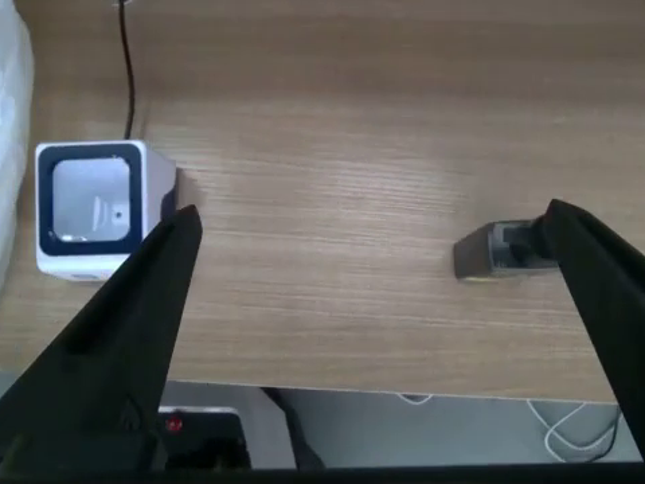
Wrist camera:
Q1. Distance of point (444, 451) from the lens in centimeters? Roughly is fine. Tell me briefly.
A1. Its depth is about 106 centimetres.

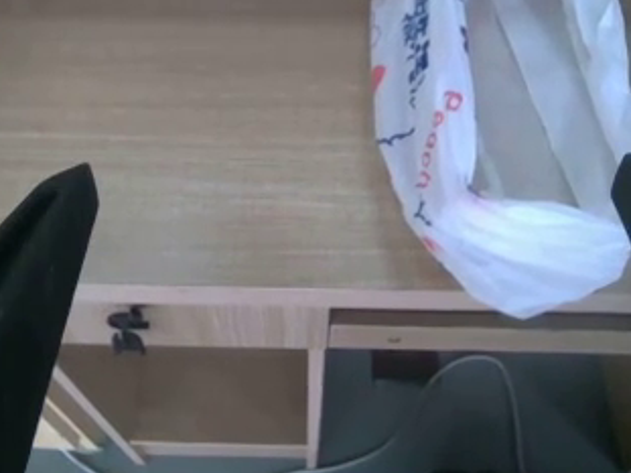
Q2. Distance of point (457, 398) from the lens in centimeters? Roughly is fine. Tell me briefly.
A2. Its depth is about 111 centimetres.

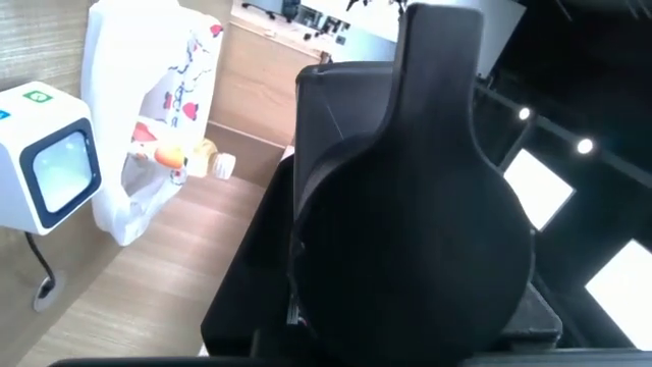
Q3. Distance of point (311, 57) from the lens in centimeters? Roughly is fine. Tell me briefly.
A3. Its depth is about 88 centimetres.

